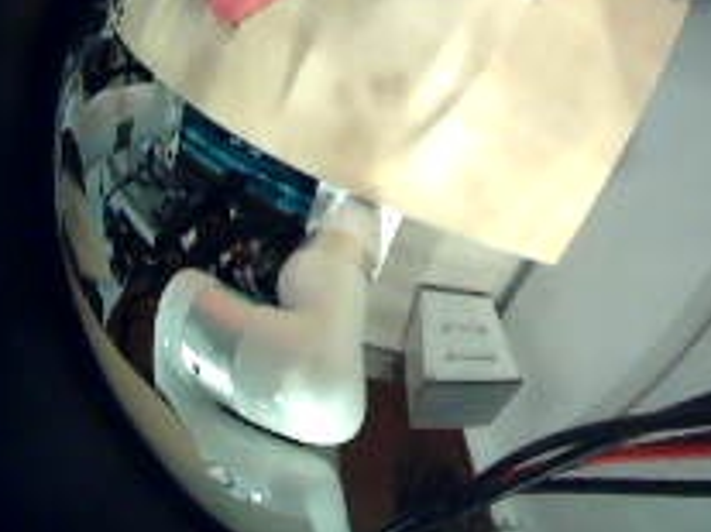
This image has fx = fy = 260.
Could you figure out which of the point at (303, 149) and the point at (475, 53) is farther away?

the point at (303, 149)

Estimate the camera's range to the point at (379, 90).

28.8 cm

Between the point at (551, 5) and the point at (678, 66), which is at greater depth?

the point at (678, 66)

